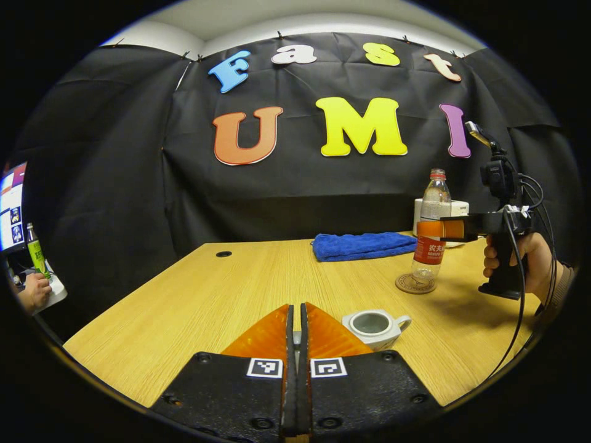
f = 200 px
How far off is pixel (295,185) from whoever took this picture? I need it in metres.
About 0.700 m.
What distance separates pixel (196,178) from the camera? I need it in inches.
Maybe 28.7 in.
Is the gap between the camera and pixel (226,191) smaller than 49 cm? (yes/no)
no
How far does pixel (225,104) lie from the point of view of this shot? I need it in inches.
The depth is 27.7 in.
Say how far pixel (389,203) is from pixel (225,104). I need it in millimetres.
The distance is about 849 mm.
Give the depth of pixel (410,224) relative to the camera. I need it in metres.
Roughly 0.688 m from the viewpoint.
